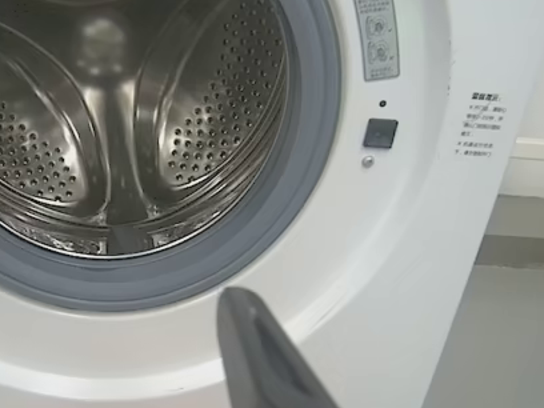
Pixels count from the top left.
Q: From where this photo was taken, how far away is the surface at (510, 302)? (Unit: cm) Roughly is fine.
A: 144 cm
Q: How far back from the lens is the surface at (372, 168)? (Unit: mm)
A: 544 mm
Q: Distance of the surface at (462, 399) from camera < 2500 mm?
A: yes
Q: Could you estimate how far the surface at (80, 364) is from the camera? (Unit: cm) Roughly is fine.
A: 55 cm
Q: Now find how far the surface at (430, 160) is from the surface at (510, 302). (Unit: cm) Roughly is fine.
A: 99 cm
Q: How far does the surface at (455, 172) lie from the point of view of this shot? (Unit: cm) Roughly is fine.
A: 54 cm
